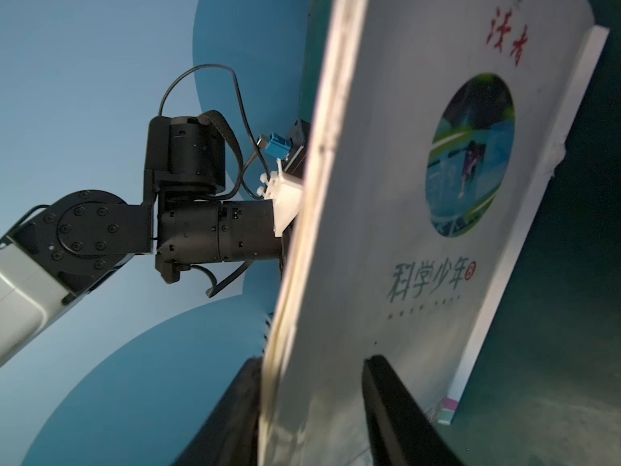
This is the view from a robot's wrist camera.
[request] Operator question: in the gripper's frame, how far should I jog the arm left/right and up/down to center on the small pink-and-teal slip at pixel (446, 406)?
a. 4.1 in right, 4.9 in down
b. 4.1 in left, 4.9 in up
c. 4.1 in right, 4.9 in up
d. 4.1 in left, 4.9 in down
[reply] a. 4.1 in right, 4.9 in down
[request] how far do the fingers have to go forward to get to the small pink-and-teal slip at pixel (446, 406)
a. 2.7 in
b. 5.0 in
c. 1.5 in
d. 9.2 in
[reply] a. 2.7 in
